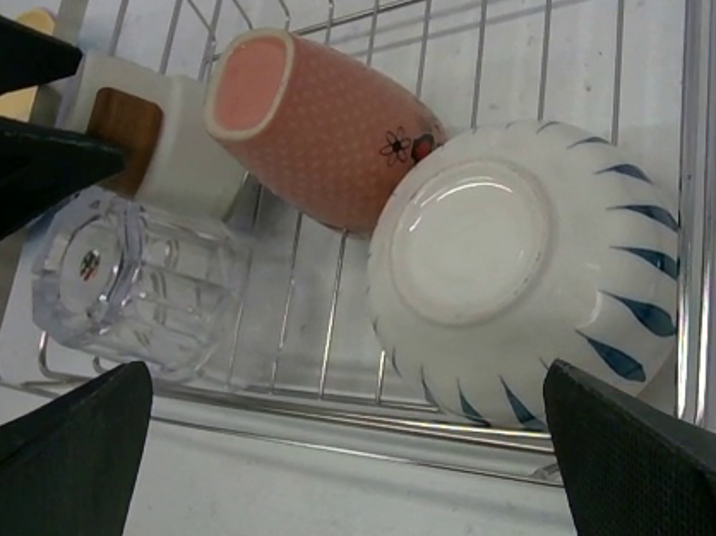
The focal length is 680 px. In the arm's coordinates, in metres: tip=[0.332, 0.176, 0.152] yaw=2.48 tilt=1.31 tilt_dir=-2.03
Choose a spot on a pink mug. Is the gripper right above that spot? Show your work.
Pink mug: at (322, 129)
Where the gripper would land: (490, 406)
Gap right in the picture: about -0.039 m
Gap up in the picture: about 0.095 m
Picture right, in the arm's axes = (cos(yaw), sin(yaw)) = (cos(2.48), sin(2.48)) = (-0.789, 0.614)
Picture up, in the arm's axes = (-sin(yaw), cos(yaw)) = (-0.614, -0.789)
Move = gap right * picture right + gap up * picture up = -0.039 * (-0.789, 0.614) + 0.095 * (-0.614, -0.789) = (-0.028, -0.099) m
New position = tip + move = (0.332, 0.176) + (-0.028, -0.099) = (0.304, 0.077) m
Distance to move = sqrt((-0.028)^2 + (-0.099)^2) = 0.103 m
Lined up (within 0.02 m)? 0.103 >= 0.02, so no
